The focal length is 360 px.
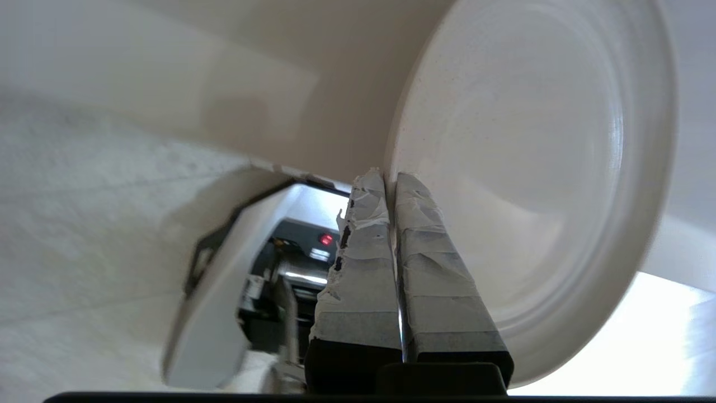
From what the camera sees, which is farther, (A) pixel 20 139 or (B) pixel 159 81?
(A) pixel 20 139

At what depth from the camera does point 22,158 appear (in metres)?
0.891

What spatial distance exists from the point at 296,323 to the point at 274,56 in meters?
0.739

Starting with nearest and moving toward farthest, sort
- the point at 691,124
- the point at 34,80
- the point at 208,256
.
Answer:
the point at 34,80, the point at 691,124, the point at 208,256

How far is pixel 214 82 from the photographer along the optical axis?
0.180 m

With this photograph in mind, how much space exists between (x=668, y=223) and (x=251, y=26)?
36.8 cm

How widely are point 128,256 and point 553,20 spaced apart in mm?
1144

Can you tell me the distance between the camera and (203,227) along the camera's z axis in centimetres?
104.8

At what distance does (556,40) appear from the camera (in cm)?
18.3

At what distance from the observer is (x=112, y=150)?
0.939m

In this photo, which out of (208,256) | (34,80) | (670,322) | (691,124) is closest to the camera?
(34,80)

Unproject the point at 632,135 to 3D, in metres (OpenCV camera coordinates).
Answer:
(0.164, -0.043, 0.218)

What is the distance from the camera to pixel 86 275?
39.41 inches

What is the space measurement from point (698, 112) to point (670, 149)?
5.16 inches

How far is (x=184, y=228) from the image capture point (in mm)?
1037

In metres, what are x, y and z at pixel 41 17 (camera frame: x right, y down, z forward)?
(-0.135, -0.080, 0.154)

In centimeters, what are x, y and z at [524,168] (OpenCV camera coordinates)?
(9.1, -2.1, 20.1)

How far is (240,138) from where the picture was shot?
0.621 ft

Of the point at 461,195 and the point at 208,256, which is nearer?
the point at 461,195

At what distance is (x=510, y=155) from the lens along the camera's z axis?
0.194 m

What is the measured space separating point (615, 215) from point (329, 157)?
0.595 ft

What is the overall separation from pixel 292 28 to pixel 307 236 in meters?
0.743

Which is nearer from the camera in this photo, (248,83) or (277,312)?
(248,83)
